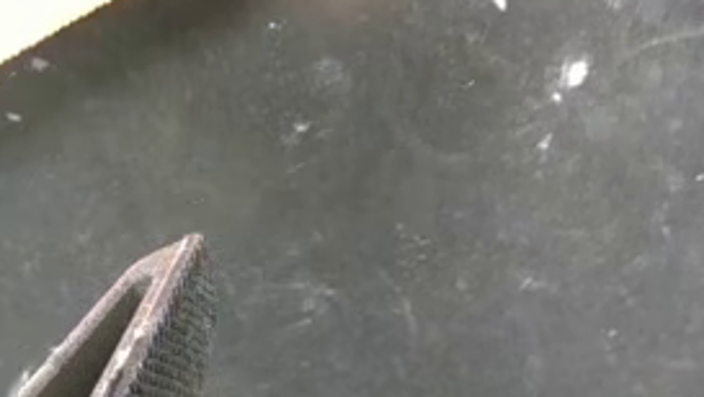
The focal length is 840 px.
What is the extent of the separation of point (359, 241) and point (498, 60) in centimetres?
7.8

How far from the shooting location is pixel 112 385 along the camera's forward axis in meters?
0.10

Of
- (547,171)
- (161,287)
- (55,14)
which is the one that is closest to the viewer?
(161,287)

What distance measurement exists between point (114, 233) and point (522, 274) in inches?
5.06

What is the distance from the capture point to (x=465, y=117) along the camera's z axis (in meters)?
0.28

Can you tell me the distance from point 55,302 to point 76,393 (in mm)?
169

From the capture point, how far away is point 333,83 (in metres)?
0.28

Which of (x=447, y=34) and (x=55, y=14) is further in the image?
(x=447, y=34)

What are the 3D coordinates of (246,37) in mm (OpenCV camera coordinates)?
(-32, -50, 276)

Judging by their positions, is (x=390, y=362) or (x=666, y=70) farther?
(x=666, y=70)

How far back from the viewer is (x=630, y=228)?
0.915 feet

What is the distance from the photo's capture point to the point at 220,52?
0.27m

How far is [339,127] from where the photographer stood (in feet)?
0.90

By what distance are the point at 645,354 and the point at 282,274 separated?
125 millimetres

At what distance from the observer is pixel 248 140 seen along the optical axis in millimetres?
270

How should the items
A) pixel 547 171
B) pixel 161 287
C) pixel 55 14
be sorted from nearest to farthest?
pixel 161 287 < pixel 55 14 < pixel 547 171

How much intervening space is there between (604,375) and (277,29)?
15.6 centimetres

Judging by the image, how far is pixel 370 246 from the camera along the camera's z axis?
0.882 ft

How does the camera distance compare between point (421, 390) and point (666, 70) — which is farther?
point (666, 70)

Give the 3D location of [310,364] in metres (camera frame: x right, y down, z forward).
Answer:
(-0.012, 0.052, 0.261)

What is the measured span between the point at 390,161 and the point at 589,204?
0.07 metres

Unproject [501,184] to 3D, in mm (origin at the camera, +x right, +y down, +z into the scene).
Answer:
(51, -5, 277)

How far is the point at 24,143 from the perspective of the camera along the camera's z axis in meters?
0.26
